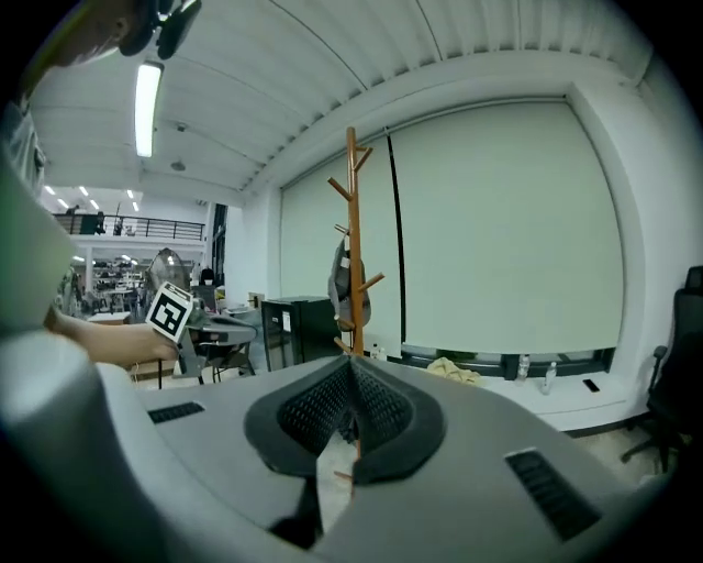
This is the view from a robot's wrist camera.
Compute the depth of the surface at (438, 224) in camera coordinates. Measure in inches. Reply in plain English.
Answer: Roughly 41.4 inches from the viewpoint.
Compute the depth of the surface at (301, 337) in camera coordinates. Measure in inches. Reply in plain English.
Answer: Roughly 31.9 inches from the viewpoint.
Compute the depth of the surface at (414, 354) in camera coordinates. Measure in inches. Reply in plain English.
Answer: Roughly 48.0 inches from the viewpoint.
Compute the depth of the surface at (332, 218) in camera coordinates. Measure in inches. Reply in plain English.
Answer: Roughly 63.6 inches from the viewpoint.
Compute the depth of the surface at (489, 334) in camera coordinates. Measure in inches. Reply in plain English.
Answer: Roughly 34.1 inches from the viewpoint.
Compute the depth of the surface at (319, 337) in camera coordinates. Measure in inches. Reply in plain English.
Answer: Roughly 36.2 inches from the viewpoint.
